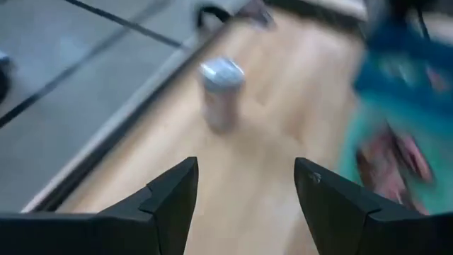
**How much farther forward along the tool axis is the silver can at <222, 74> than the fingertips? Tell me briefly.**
Approximately 9.6 inches.

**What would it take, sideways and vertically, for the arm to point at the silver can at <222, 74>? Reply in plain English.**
0.7 inches left and 0.6 inches up to line up with the silver can at <222, 74>.

